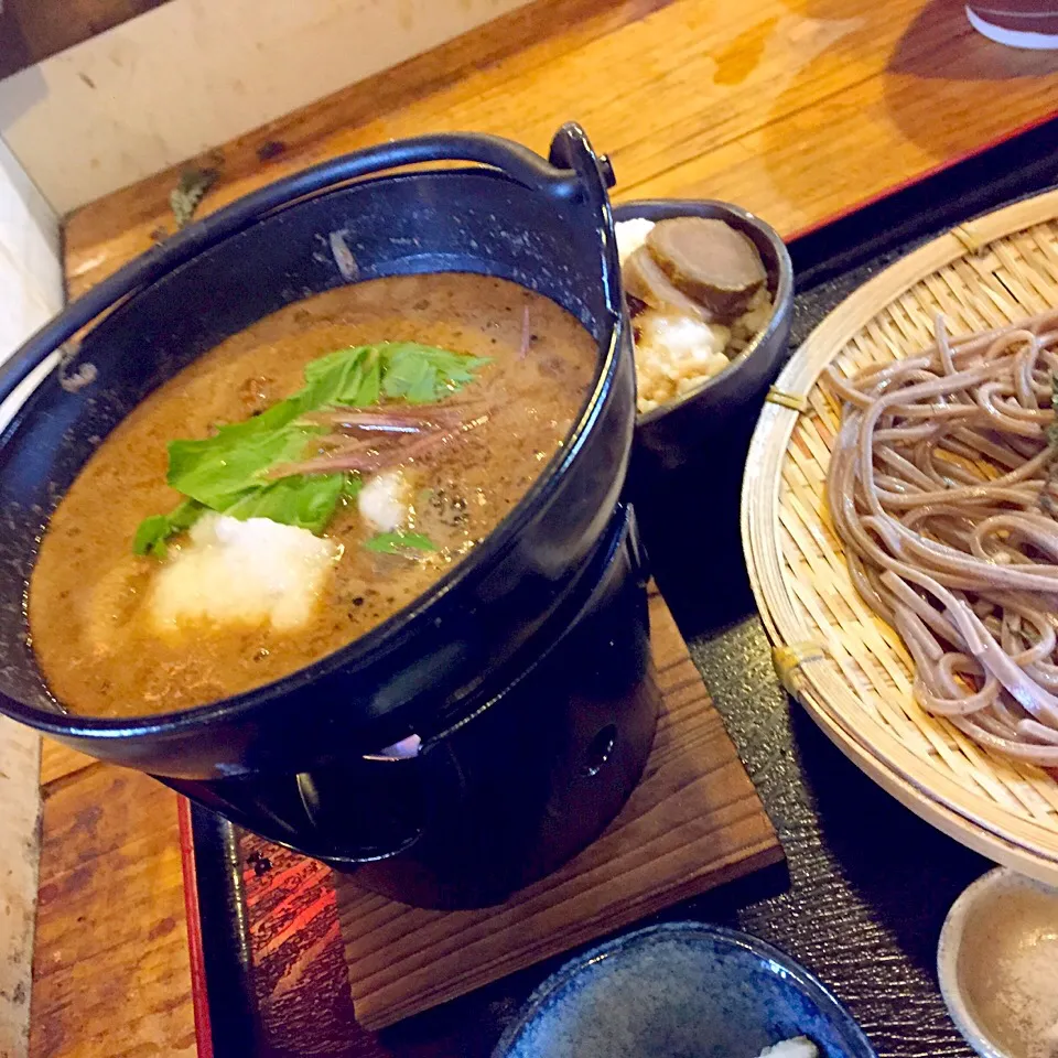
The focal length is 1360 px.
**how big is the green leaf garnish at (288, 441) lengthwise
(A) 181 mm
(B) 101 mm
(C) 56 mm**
(B) 101 mm

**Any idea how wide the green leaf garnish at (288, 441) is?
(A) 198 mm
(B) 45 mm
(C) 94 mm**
(B) 45 mm

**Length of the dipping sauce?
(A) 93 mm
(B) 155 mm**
(B) 155 mm

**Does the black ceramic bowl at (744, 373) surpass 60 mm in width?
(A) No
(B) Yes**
(B) Yes

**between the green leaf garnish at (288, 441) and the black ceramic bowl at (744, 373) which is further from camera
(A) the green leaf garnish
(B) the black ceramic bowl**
(B) the black ceramic bowl

